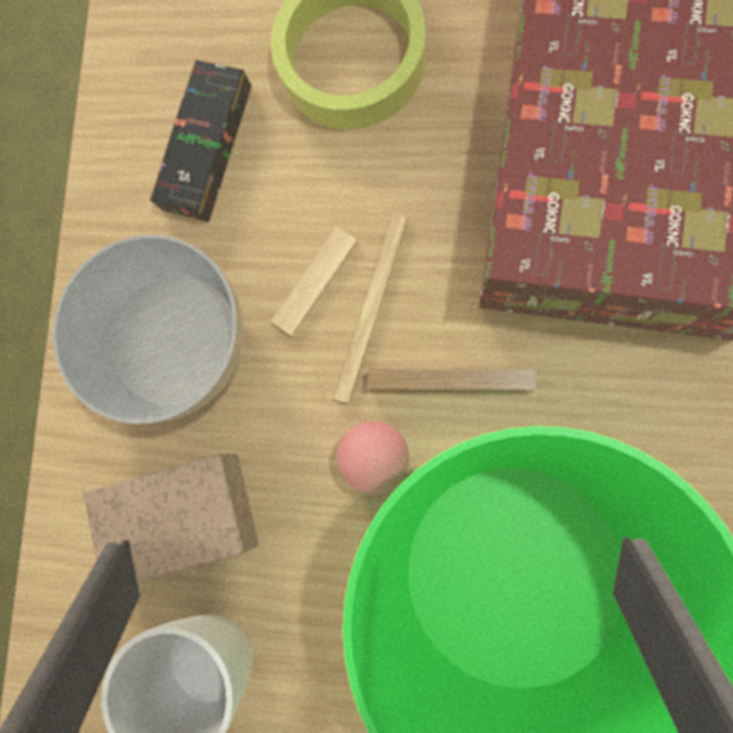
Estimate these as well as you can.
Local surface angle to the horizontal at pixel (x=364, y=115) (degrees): 90 degrees
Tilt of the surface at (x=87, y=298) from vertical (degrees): 12 degrees
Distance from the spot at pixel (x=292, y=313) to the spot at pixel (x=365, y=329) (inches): 2 inches
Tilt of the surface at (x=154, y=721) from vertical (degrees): 8 degrees
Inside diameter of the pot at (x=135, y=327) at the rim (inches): 4 inches
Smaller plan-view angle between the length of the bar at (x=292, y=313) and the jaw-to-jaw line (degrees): 55 degrees
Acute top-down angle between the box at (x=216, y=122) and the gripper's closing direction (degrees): 74 degrees
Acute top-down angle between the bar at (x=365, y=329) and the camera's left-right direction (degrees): 72 degrees
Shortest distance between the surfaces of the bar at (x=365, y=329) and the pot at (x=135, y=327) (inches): 2 inches
